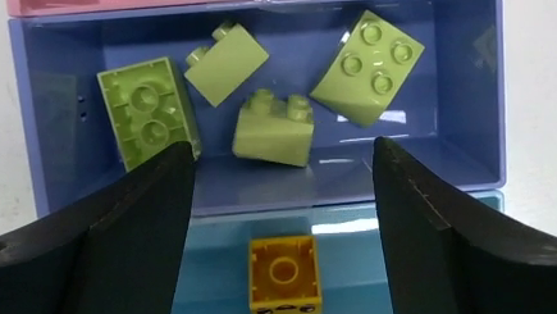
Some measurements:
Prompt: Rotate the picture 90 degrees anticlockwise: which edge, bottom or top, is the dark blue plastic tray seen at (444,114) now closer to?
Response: Top

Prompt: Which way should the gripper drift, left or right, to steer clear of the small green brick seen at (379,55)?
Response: Left

